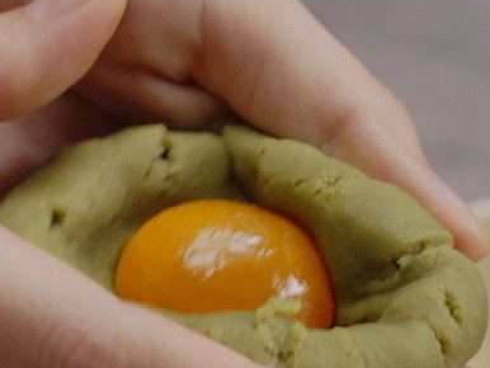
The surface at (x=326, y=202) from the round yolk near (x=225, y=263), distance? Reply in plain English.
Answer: The surface at (x=326, y=202) and the round yolk near (x=225, y=263) are 20 millimetres apart.
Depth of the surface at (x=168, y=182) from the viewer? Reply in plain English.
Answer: In this image, the depth of the surface at (x=168, y=182) is roughly 324 millimetres.
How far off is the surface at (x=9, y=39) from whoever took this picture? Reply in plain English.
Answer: From the lens, the surface at (x=9, y=39) is about 300 millimetres away.
